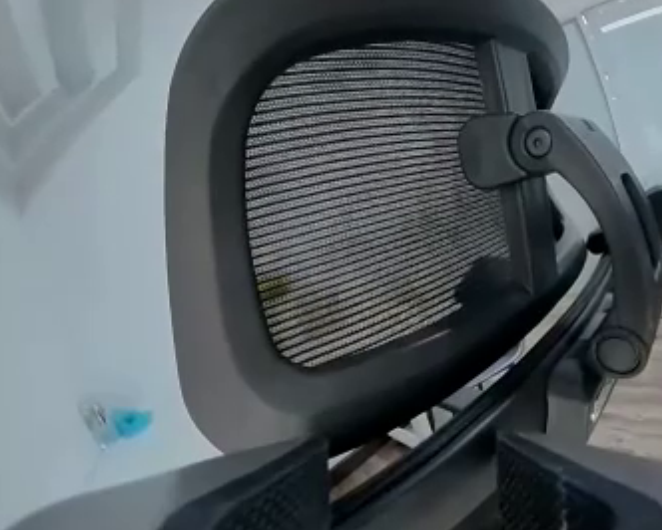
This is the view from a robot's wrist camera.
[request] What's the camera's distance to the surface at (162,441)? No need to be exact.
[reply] 1.0 meters
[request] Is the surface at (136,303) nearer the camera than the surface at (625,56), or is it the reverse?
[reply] The surface at (136,303)
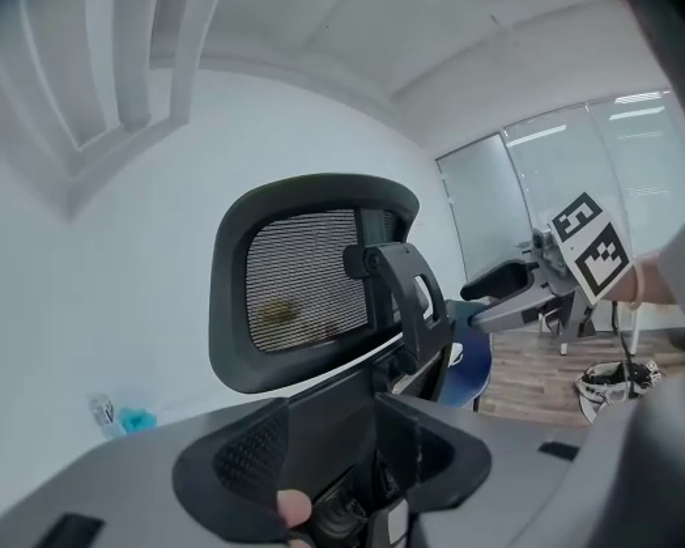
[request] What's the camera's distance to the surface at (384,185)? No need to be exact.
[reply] 0.2 meters
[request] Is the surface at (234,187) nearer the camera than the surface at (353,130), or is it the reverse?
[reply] The surface at (234,187)
